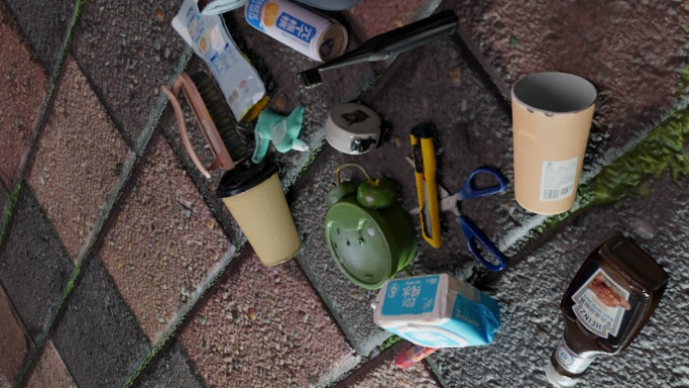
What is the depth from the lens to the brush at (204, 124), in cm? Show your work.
Edge pixels: (178, 75), (225, 171)
Real span across the line of sight: about 14.8 cm
Span in pixels = sqrt((225 - 178)^2 + (171 - 75)^2) = 107 px
Focal length: about 930 px
Distance from the camera = focal length * real span / span in pixels = 930 * 14.8 / 107 = 128.6 cm
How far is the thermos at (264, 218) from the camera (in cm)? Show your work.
Edge pixels: (236, 164), (295, 254)
Real span across the line of sight: about 14.9 cm
Span in pixels = sqrt((295 - 236)^2 + (254 - 164)^2) = 108 px
Distance from the camera = focal length * real span / span in pixels = 930 * 14.9 / 108 = 128.3 cm
